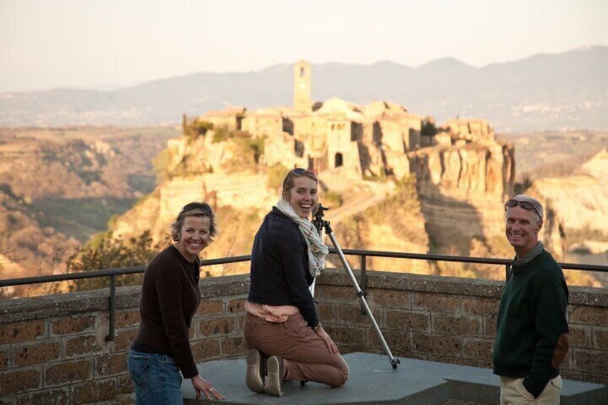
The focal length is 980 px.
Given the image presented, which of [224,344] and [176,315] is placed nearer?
[176,315]

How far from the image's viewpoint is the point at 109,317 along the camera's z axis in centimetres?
656

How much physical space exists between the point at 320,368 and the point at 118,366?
202cm

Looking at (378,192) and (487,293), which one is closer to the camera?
(487,293)

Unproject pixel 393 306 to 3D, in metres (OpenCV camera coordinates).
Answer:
(0.69, 0.80, 7.54)

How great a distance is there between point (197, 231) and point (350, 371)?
1629 millimetres

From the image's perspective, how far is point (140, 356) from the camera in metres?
4.55

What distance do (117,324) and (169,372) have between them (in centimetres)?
214

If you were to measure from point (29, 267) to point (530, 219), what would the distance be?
41.1 metres

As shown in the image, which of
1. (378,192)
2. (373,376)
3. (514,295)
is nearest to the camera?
(514,295)

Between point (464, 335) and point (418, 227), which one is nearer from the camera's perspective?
point (464, 335)

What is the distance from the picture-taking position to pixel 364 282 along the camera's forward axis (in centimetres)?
754

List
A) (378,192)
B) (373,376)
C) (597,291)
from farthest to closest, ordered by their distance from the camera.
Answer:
(378,192), (597,291), (373,376)

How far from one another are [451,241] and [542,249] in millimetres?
72324

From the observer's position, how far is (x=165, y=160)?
78438 millimetres

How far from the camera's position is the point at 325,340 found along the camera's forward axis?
5.06 meters

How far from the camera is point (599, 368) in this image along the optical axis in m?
6.71

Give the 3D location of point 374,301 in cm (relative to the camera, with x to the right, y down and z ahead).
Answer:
(55, 77, 761)

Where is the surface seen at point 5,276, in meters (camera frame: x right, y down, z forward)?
(-10.12, 2.50, 33.19)

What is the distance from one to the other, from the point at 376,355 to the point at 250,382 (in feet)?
5.16

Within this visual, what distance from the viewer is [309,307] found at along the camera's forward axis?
494cm

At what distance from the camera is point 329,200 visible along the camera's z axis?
62625mm

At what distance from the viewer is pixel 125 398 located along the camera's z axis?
261 inches
